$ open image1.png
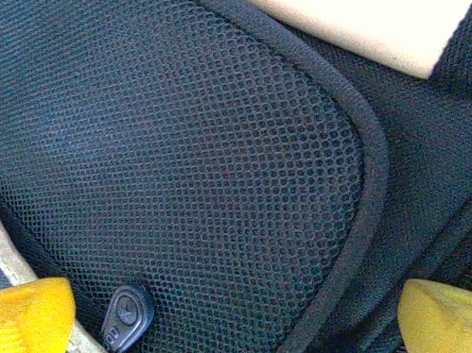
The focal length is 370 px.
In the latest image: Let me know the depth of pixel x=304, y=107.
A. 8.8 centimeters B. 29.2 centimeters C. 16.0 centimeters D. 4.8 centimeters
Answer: A. 8.8 centimeters
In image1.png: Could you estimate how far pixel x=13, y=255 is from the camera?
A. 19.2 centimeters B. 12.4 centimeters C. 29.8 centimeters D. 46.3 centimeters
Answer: B. 12.4 centimeters
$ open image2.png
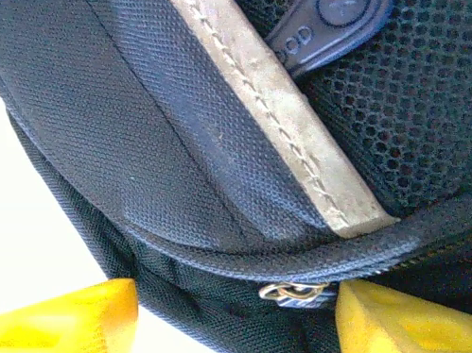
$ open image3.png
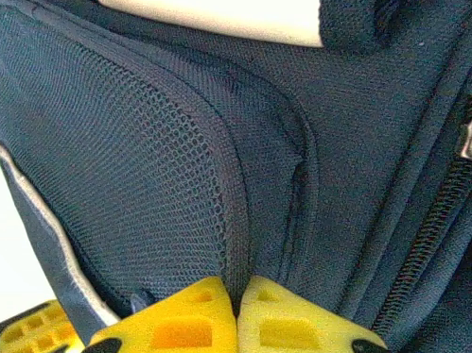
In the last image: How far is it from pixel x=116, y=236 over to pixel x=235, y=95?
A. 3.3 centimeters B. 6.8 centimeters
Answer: B. 6.8 centimeters
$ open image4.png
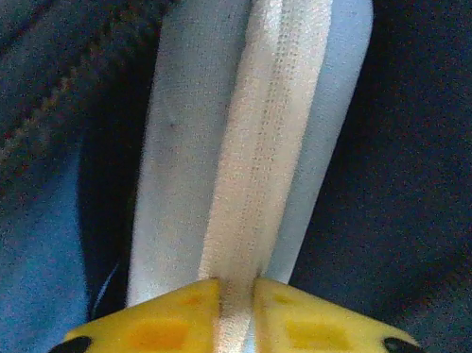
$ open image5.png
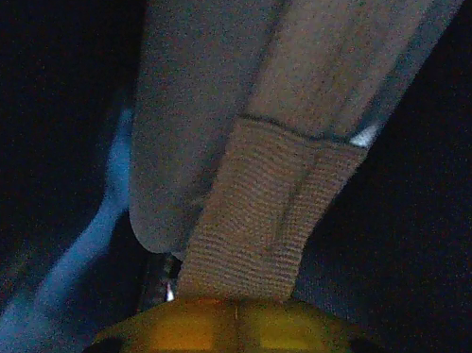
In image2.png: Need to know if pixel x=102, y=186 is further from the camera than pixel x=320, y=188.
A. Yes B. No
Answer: A. Yes
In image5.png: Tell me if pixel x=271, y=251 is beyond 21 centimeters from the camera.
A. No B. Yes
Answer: A. No
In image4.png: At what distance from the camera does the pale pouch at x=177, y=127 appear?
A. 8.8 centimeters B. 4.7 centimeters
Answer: A. 8.8 centimeters
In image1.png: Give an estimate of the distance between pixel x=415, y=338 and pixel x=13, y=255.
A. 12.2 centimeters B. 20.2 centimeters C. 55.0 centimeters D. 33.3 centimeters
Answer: A. 12.2 centimeters
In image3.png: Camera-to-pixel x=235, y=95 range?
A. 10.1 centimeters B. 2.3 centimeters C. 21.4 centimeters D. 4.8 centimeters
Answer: A. 10.1 centimeters
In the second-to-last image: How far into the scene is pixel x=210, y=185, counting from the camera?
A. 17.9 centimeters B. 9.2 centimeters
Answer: B. 9.2 centimeters
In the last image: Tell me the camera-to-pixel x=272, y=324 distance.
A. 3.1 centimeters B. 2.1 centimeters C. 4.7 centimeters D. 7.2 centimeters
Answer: D. 7.2 centimeters
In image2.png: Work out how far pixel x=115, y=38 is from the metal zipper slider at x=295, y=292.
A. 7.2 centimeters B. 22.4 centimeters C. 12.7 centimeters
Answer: A. 7.2 centimeters
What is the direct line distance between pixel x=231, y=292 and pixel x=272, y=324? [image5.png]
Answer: 1.2 centimeters
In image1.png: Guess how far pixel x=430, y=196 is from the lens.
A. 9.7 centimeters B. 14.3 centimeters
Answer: A. 9.7 centimeters
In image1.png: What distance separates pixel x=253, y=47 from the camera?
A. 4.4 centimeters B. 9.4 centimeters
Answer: B. 9.4 centimeters
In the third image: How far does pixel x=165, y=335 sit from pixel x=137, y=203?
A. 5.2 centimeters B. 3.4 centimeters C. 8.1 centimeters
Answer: A. 5.2 centimeters
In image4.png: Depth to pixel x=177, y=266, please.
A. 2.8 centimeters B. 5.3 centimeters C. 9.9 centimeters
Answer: C. 9.9 centimeters
